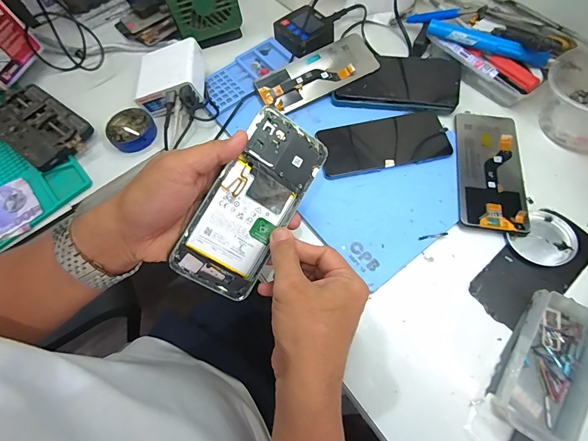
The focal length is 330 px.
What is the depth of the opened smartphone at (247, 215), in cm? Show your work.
Opposite edges: (295, 124), (203, 286)
Physical span parallel to the image plane ≈ 16.6 cm
Apparent span = √((295 - 203)² + (286 - 124)²) = 186 px
Distance from the camera = focal length × physical span / apparent span = 330 × 16.6 / 186 = 29.5 cm
